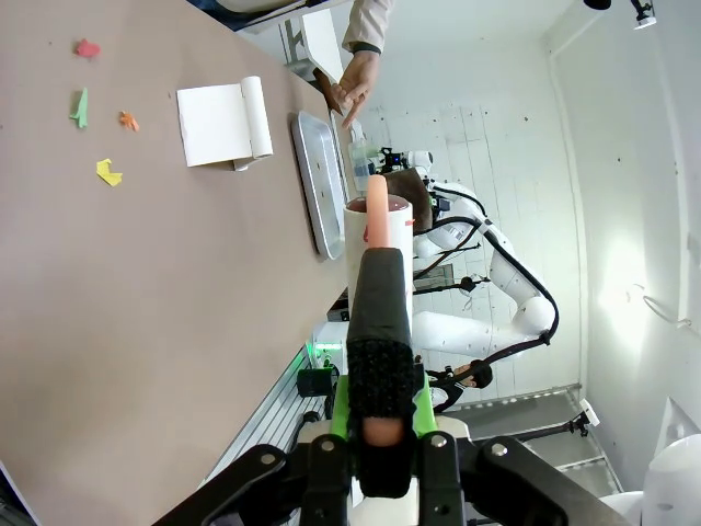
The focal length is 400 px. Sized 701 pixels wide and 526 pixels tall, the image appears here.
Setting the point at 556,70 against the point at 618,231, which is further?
the point at 556,70

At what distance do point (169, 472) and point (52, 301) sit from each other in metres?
0.202

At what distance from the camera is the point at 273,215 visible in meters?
0.699

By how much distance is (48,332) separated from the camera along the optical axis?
23.4cm

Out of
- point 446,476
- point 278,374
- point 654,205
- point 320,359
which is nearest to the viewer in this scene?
point 446,476

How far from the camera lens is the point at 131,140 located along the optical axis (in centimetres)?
35.2

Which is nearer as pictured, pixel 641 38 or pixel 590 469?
pixel 641 38

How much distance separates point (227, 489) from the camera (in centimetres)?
8.1

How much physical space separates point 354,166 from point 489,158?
6.079 ft

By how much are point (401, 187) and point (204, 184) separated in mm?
622

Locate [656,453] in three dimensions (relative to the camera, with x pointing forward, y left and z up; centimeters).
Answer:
(205.0, -223.1, -134.0)

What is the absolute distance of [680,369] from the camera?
6.048ft

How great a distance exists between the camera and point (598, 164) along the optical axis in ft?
9.322

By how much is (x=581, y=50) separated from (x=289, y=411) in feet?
11.215

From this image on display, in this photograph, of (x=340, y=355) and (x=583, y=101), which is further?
(x=583, y=101)

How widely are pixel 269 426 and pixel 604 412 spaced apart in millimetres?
3636

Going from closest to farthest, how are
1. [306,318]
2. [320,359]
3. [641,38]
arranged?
[306,318]
[320,359]
[641,38]

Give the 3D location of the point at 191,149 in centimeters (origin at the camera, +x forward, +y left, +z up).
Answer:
(44.7, 19.5, 14.7)

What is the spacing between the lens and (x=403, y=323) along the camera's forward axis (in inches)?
4.43

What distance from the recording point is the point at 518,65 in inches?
132.97

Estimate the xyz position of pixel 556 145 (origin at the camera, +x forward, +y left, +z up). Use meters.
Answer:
(3.458, -2.050, 1.229)

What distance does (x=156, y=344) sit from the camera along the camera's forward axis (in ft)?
1.169

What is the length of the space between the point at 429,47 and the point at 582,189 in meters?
2.048
